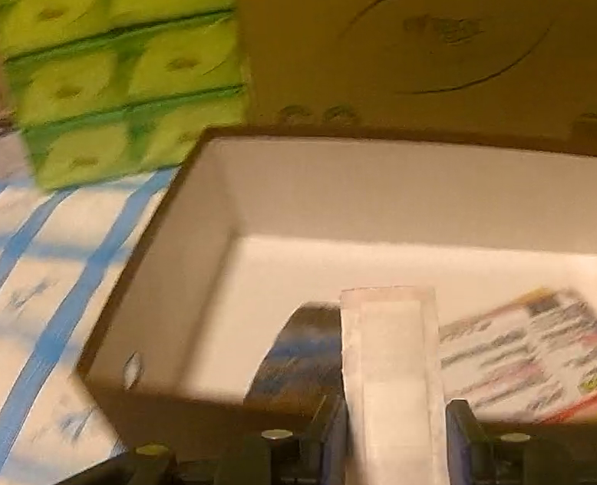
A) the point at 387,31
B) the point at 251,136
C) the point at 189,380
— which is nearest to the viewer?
the point at 189,380

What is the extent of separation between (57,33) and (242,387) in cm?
40.1

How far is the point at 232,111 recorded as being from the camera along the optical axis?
0.60 metres

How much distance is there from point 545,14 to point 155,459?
48.0cm

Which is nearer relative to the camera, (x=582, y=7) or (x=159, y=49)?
(x=582, y=7)

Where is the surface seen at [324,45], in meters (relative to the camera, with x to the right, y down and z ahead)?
(0.021, -0.188, 0.526)

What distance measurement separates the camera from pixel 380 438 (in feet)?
0.45

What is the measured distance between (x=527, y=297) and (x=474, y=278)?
0.238 feet

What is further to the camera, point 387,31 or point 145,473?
point 387,31

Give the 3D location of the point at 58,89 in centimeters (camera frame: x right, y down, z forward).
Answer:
(-26.1, -16.3, 56.3)

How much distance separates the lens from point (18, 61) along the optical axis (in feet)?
1.76

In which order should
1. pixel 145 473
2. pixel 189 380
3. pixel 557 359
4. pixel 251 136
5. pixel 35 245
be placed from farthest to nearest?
pixel 35 245 > pixel 251 136 > pixel 189 380 > pixel 557 359 > pixel 145 473

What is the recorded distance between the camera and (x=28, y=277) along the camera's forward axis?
1.696 feet

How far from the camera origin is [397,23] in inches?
19.23

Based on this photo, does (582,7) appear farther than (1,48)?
No

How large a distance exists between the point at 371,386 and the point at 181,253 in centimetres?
28.8

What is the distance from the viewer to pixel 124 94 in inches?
22.75

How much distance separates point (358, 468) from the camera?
13.5 centimetres

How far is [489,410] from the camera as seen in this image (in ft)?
1.06

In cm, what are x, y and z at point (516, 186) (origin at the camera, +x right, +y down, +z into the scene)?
(17.0, -4.6, 42.9)

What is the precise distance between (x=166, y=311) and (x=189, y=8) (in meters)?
0.31

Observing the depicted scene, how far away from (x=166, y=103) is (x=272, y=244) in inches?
8.15

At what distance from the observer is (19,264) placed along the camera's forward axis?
532 millimetres
